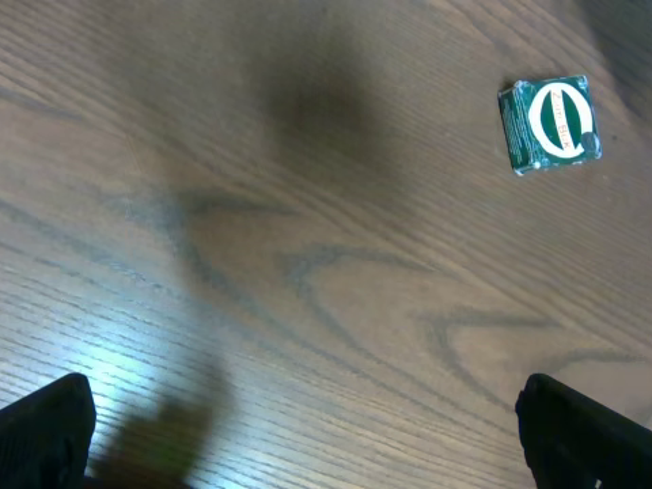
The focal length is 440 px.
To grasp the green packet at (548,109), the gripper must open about 6.7 centimeters.
